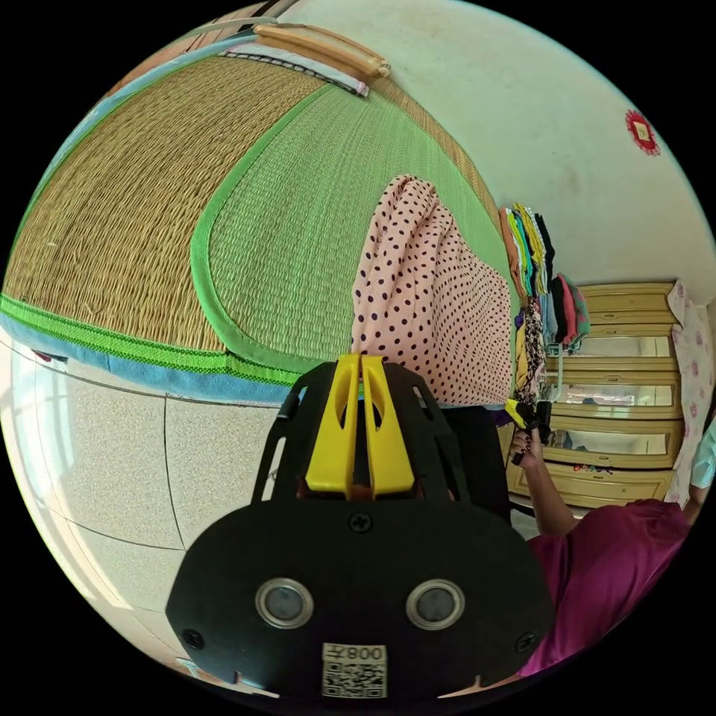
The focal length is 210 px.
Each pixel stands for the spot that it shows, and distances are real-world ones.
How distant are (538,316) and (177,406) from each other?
210.6 cm

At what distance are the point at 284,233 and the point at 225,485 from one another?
43.40 inches

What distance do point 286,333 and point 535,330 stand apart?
1.362m

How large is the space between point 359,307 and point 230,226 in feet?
0.660

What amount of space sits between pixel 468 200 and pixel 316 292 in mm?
887

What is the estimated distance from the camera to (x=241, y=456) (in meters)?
0.852

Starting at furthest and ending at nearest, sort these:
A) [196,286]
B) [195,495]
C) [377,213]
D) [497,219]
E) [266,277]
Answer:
[497,219], [195,495], [377,213], [266,277], [196,286]

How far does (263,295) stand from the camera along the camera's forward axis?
8.47 inches

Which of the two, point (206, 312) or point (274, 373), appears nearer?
point (206, 312)

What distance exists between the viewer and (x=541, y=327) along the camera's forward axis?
110.8 cm

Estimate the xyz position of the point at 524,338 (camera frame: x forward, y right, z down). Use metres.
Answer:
(1.025, 0.965, -0.151)

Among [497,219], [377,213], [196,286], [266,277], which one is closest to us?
[196,286]

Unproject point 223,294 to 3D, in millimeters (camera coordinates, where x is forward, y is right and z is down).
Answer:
(183, -145, -72)

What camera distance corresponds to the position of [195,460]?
2.327ft

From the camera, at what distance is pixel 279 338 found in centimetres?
22.8

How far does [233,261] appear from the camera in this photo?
189 millimetres

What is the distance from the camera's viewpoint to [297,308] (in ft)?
0.797

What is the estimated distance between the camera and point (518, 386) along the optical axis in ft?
3.277

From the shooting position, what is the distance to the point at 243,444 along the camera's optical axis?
33.98 inches

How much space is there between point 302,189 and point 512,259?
4.354ft

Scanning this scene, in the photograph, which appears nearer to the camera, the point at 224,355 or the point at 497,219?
the point at 224,355

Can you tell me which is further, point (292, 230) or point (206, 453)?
point (206, 453)

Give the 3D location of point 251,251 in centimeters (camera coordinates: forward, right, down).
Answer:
(20.1, -12.8, -12.9)
